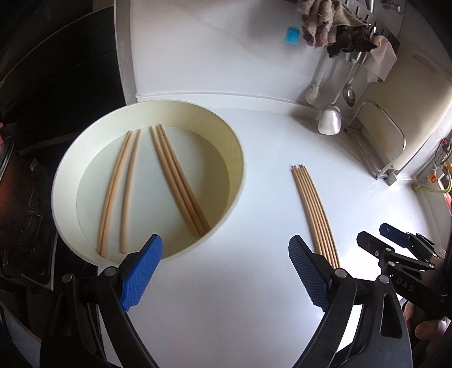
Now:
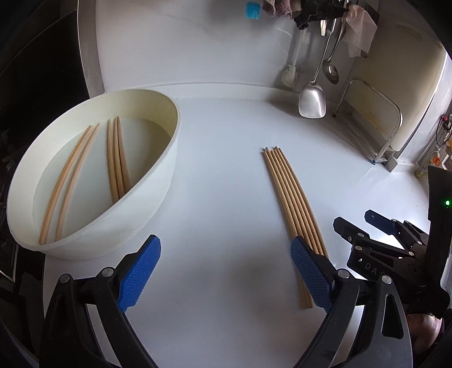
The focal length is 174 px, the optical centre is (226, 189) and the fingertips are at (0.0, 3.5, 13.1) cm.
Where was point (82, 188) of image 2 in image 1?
[140, 198]
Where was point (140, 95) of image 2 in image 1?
[185, 107]
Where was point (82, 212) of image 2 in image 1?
[147, 221]
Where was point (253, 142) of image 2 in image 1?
[284, 160]
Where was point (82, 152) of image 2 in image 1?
[130, 158]
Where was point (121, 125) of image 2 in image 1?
[166, 133]
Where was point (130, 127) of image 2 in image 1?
[176, 137]
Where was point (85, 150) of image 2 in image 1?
[132, 156]
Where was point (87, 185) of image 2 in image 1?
[146, 195]
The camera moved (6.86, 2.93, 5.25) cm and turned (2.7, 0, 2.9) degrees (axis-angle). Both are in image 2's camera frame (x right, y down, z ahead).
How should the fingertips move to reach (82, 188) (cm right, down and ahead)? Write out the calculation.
Match in image 1: (140, 198)
Lens distortion: too large to triangulate
Depth by eye ≈ 16.8 cm
Right of the camera ≈ -18.6 cm
Down from the camera ≈ -0.2 cm
From the fingertips = (right, down, depth) − fingertips = (-18.6, -0.2, 16.8) − (0.0, 3.5, 13.1) = (-18.6, -3.7, 3.7) cm
Between the fingers? no
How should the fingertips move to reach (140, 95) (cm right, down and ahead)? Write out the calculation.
Match in image 1: (185, 107)
Lens distortion: too large to triangulate
Depth by eye ≈ 23.5 cm
Right of the camera ≈ -14.4 cm
Down from the camera ≈ -15.9 cm
From the fingertips = (right, down, depth) − fingertips = (-14.4, -15.9, 23.5) − (0.0, 3.5, 13.1) = (-14.4, -19.4, 10.4) cm
Between the fingers? no
